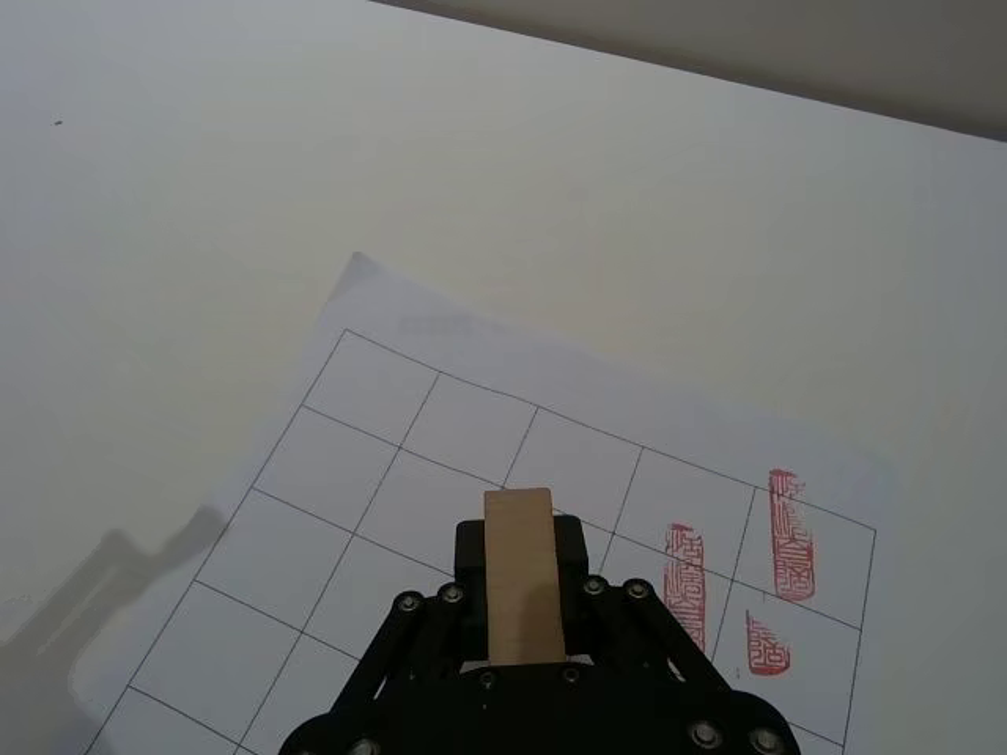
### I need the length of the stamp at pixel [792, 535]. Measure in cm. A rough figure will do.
~4 cm.

